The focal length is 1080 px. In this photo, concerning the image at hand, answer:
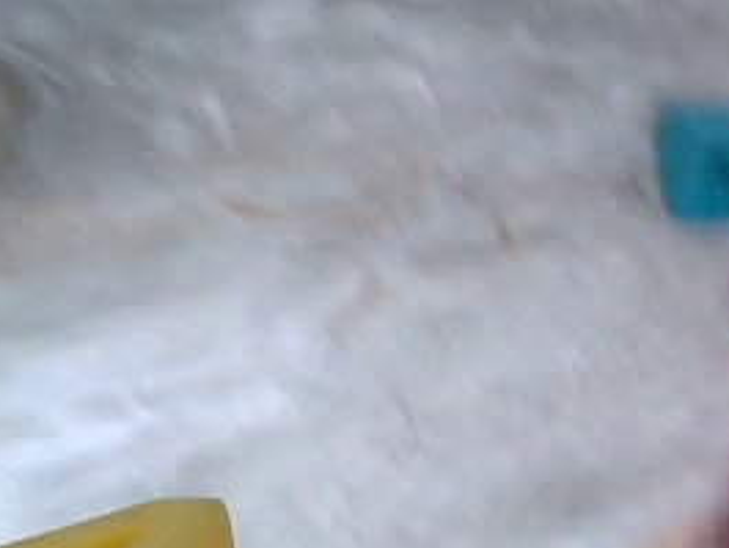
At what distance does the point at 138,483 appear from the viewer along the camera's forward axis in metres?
0.298

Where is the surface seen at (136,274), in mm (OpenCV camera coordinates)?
(-61, -1, 305)

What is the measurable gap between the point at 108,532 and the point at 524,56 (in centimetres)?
28.5

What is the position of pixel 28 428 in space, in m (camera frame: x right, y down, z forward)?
(-0.084, 0.038, 0.293)

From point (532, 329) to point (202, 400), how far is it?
0.330 ft

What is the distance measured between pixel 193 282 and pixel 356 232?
0.160 feet

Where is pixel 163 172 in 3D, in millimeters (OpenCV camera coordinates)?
(-55, -29, 312)

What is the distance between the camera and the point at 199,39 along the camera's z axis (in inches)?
12.62

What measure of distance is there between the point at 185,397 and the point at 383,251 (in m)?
0.069

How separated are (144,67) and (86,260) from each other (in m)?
0.057

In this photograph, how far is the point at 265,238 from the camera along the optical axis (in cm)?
31.7

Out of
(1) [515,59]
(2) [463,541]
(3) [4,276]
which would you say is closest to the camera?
(3) [4,276]

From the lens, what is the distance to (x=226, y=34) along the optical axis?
323mm

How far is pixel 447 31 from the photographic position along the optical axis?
0.343m

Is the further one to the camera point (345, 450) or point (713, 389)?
point (713, 389)

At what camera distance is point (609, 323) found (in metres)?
0.342

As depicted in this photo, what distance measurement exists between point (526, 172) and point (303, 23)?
8.4 centimetres

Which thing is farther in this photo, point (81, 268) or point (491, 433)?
point (491, 433)

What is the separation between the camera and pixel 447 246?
331 mm

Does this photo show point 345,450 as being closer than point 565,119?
Yes

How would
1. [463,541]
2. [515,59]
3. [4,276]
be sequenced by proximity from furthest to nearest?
1. [515,59]
2. [463,541]
3. [4,276]

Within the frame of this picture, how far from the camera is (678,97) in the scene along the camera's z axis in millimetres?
363

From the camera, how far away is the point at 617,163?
0.353 meters
